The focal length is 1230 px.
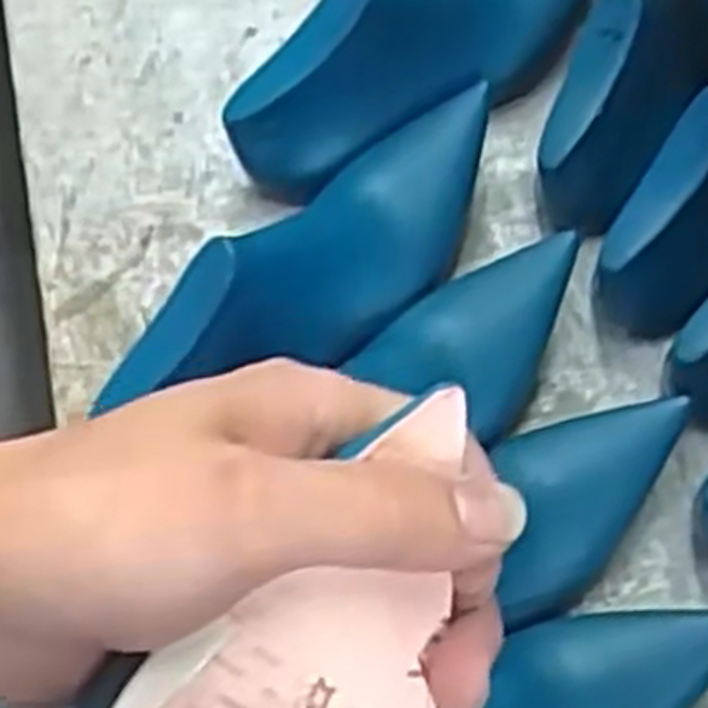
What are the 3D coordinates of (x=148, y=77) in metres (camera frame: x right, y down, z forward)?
(-0.119, -0.161, 0.725)

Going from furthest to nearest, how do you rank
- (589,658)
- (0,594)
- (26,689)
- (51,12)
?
(51,12) → (589,658) → (26,689) → (0,594)

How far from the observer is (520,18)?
675 mm

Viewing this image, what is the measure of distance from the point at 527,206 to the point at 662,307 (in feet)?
0.31

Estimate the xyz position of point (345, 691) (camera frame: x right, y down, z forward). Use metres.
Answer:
(-0.002, 0.077, 0.283)

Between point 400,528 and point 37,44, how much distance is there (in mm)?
557

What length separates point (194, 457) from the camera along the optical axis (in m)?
0.26

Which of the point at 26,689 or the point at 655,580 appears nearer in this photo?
the point at 26,689

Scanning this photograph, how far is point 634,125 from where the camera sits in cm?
61.3

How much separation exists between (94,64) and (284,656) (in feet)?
1.73

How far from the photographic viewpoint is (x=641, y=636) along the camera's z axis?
0.54 m

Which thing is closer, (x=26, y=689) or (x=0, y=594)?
(x=0, y=594)

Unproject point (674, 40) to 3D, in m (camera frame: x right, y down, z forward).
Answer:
(0.166, -0.162, 0.626)

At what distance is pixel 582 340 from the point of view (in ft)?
2.07

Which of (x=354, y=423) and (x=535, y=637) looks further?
(x=535, y=637)

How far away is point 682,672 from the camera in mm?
528

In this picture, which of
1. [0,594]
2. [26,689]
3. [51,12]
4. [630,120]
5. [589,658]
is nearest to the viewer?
[0,594]

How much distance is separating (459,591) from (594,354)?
0.36 m

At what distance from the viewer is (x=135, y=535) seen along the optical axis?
25.5 cm

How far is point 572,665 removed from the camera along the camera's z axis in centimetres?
53.9

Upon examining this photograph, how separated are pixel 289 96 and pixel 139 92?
0.424 feet

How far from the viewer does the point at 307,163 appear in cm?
64.8

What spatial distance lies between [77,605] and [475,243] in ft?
1.47
